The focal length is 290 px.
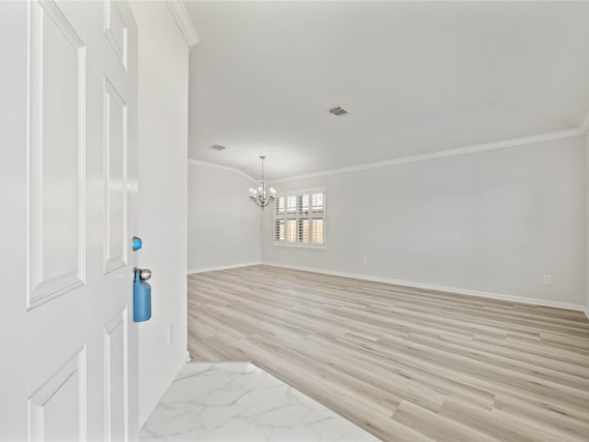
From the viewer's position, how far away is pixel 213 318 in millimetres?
3457

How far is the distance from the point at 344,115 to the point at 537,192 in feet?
9.60

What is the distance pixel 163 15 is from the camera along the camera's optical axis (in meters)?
1.93

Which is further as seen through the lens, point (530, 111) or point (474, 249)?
point (474, 249)

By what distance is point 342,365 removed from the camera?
91.9 inches

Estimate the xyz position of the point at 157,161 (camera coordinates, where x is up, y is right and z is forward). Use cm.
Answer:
(38, -88, 184)

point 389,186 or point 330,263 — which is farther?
point 330,263

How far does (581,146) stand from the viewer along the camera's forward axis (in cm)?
385

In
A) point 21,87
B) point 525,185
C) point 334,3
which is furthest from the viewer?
point 525,185

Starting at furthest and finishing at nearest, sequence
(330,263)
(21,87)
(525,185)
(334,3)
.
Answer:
1. (330,263)
2. (525,185)
3. (334,3)
4. (21,87)

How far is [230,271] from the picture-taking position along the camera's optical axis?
678 centimetres

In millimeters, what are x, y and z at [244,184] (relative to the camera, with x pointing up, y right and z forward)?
(983, -1357, 7794)

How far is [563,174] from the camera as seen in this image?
395cm

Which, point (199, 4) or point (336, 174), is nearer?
point (199, 4)

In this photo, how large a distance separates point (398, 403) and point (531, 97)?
350 cm

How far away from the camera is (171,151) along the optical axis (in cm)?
206

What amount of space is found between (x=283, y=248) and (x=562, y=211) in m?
5.46

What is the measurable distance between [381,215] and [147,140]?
4.83 meters

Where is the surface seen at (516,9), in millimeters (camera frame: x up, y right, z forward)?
(1488, 1559, 2068)

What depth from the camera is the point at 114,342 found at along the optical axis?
2.90ft

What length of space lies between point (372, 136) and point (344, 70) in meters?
1.94

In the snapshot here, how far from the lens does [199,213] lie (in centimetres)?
665

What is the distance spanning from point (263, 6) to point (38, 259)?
2313 millimetres
